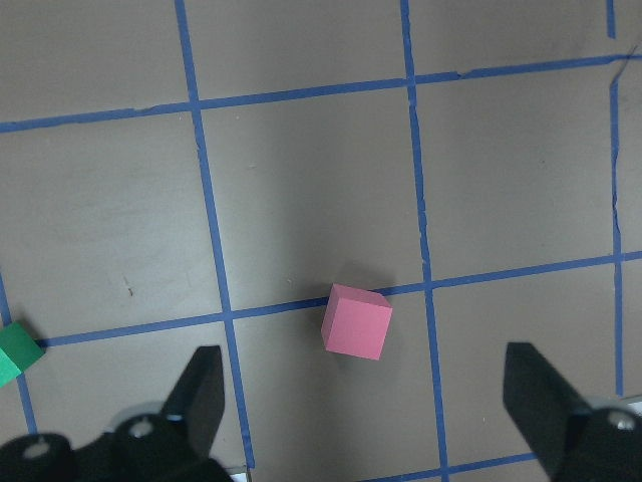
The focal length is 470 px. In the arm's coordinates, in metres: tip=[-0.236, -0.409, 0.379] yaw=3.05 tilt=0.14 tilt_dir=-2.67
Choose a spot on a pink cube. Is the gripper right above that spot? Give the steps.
Pink cube: at (357, 313)
Where the gripper would land: (305, 231)
Offset right in the picture ≈ 0.049 m
Offset up in the picture ≈ -0.081 m
Picture right, in the arm's axes = (cos(yaw), sin(yaw)) = (cos(3.05), sin(3.05)) = (-0.996, 0.091)
Picture up, in the arm's axes = (-sin(yaw), cos(yaw)) = (-0.091, -0.996)
Move = offset right · picture right + offset up · picture up = 0.049 · (-0.996, 0.091) + (-0.081) · (-0.091, -0.996) = (-0.041, 0.085) m
New position = tip + move = (-0.236, -0.409) + (-0.041, 0.085) = (-0.277, -0.324) m
Length of the move = √((-0.041)² + 0.085²) = 0.094 m
Lined up (within 0.02 m)? 0.094 ≥ 0.02, so no
